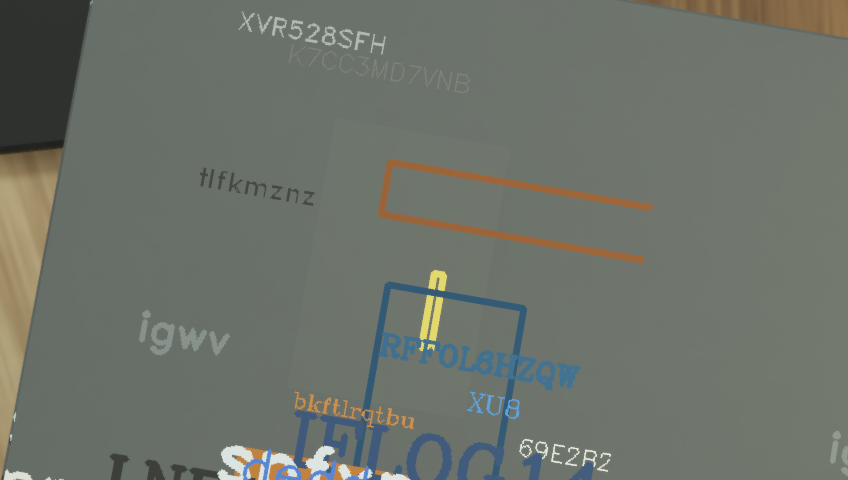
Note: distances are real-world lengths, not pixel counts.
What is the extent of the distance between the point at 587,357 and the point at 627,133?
0.165 feet

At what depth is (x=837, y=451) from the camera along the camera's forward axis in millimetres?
269

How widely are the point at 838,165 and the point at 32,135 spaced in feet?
0.735

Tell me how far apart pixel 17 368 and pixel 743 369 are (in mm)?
213

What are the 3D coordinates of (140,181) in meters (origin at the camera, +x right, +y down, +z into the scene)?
(-0.063, -0.013, 0.272)

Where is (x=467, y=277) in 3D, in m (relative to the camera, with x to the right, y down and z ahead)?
(0.010, 0.008, 0.271)

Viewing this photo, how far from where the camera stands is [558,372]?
0.885ft

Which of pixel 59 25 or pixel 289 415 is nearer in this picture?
pixel 289 415

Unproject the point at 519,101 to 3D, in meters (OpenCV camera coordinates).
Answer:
(0.021, -0.031, 0.272)

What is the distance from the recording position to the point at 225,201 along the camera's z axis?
27.1 centimetres

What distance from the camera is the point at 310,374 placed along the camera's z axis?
0.270 metres

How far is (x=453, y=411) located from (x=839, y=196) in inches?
3.84

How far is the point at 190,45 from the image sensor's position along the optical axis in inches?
10.73

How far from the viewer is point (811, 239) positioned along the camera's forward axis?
27.1 centimetres

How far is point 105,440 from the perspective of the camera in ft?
0.884

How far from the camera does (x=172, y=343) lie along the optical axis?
27.0cm

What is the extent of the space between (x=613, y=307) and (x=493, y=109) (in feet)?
0.168

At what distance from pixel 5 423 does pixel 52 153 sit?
0.081 meters

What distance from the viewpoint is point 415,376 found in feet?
0.885

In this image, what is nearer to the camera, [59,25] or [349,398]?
[349,398]

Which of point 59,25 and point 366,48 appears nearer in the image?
point 366,48
